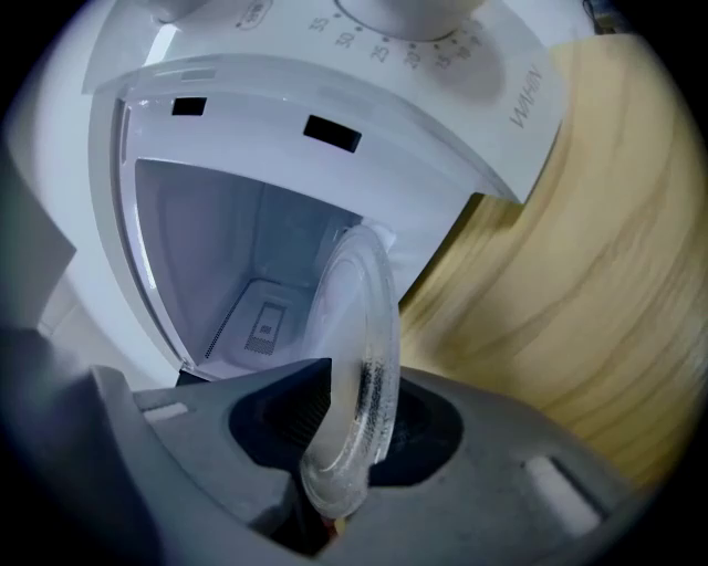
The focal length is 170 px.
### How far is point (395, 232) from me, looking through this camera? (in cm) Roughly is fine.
9 cm.

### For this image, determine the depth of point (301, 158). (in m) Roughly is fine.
0.07 m.

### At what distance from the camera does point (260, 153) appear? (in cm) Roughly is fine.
6 cm.

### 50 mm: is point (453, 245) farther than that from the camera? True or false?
True.

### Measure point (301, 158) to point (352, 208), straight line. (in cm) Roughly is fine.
4 cm.

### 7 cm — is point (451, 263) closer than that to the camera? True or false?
False.

